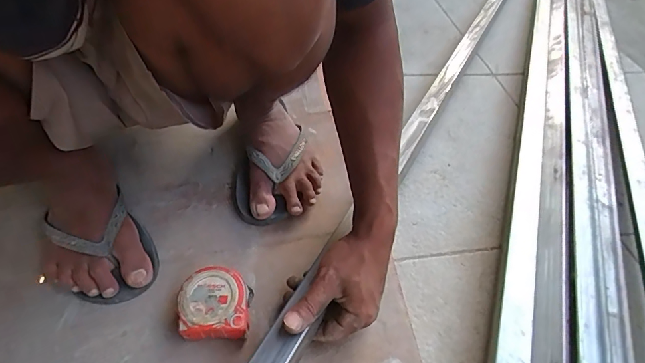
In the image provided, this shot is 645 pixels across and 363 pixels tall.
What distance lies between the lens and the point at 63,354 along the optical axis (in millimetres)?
418

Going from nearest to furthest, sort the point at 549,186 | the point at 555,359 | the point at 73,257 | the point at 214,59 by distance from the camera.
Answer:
the point at 214,59 < the point at 555,359 < the point at 73,257 < the point at 549,186

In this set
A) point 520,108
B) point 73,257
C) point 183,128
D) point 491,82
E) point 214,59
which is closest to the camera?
point 214,59

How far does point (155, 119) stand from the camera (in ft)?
1.475

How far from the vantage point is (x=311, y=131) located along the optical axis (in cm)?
63.9

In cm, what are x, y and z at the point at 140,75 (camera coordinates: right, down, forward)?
(-16.5, -9.6, 35.9)

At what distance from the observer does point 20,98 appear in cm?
33.0

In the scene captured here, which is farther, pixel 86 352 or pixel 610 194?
pixel 610 194

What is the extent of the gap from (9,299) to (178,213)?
205 millimetres

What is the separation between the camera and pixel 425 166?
633 millimetres

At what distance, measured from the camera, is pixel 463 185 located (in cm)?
61.5

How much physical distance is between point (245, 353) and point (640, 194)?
2.060ft

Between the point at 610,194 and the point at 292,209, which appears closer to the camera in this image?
the point at 292,209

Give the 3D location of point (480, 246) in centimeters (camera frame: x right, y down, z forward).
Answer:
(21.3, 8.9, 53.5)

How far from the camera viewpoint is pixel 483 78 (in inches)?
32.96

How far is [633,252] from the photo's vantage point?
1.772 ft

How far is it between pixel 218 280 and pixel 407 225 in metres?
0.263

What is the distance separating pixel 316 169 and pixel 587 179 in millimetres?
402

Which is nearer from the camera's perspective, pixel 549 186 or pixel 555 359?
pixel 555 359

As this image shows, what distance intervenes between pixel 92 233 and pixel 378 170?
0.333 metres

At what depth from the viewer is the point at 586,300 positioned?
0.446m

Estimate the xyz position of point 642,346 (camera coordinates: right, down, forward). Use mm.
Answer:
(357, 184, 442)

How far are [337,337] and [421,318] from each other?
0.386ft
